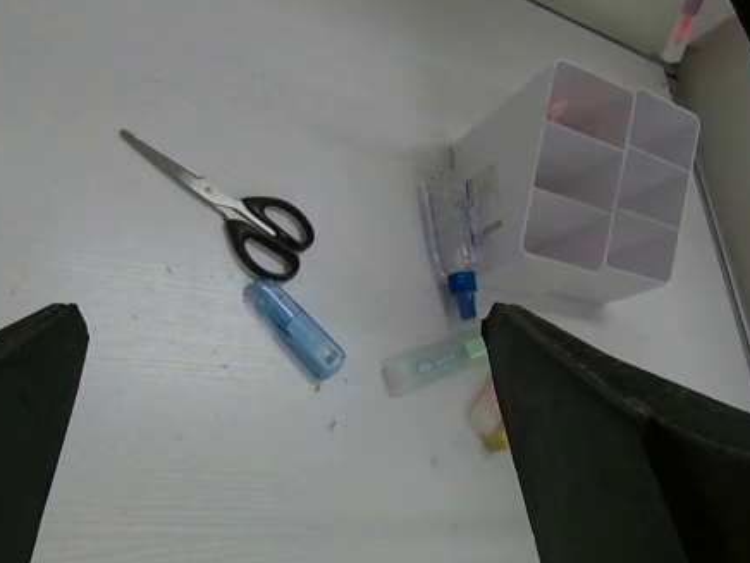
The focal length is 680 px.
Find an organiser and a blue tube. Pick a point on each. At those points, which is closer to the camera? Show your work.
Organiser: pixel (496, 155), depth ≈ 57.0 cm
Blue tube: pixel (295, 329), depth ≈ 46.2 cm
Compare the depths: 46.2 < 57.0
Closer: blue tube
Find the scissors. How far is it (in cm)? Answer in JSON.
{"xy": [234, 210], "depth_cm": 48.1}
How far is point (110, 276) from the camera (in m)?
0.421
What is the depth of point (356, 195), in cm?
55.1
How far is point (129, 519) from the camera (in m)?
0.375
